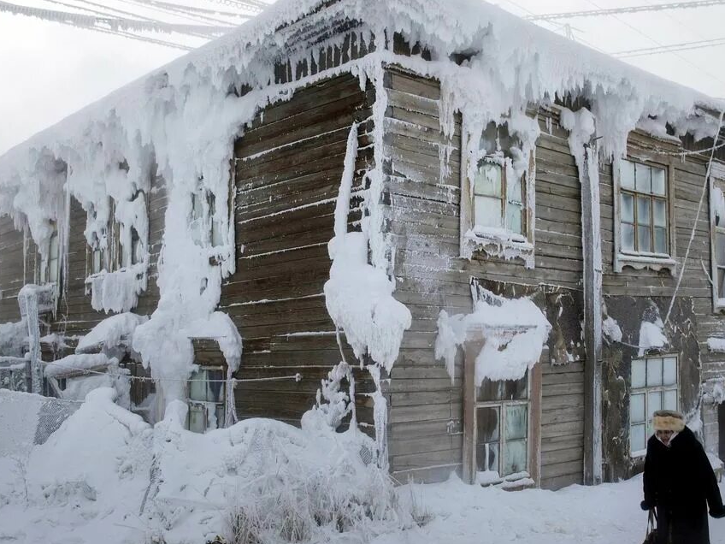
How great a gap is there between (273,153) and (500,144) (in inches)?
115

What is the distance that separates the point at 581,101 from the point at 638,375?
4139 millimetres

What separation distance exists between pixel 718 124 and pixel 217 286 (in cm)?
858

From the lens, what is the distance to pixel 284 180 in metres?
9.68

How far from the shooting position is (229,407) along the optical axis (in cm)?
1019

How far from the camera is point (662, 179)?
12.1 m

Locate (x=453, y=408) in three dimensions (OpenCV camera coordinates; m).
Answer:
(1.05, 1.57, 8.79)

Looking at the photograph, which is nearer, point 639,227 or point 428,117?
point 428,117

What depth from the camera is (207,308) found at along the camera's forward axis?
10661 mm

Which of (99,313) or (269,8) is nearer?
(269,8)

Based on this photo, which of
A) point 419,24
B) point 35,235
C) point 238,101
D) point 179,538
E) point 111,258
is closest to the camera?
point 179,538

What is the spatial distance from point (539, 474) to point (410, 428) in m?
2.35

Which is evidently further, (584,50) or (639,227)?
(639,227)

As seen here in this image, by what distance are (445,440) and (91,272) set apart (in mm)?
8407

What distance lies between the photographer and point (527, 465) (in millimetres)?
9649

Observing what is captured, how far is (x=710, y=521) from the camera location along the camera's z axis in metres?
9.52

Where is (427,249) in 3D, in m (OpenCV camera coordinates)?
(0.74, -0.26, 8.71)

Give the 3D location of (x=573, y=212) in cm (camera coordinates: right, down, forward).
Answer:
(295, -83, 1055)

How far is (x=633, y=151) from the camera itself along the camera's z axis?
11500 millimetres

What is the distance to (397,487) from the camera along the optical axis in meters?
7.83

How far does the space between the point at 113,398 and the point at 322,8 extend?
218 inches

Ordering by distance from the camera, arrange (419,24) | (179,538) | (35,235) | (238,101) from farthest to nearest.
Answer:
1. (35,235)
2. (238,101)
3. (419,24)
4. (179,538)

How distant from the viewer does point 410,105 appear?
8704mm
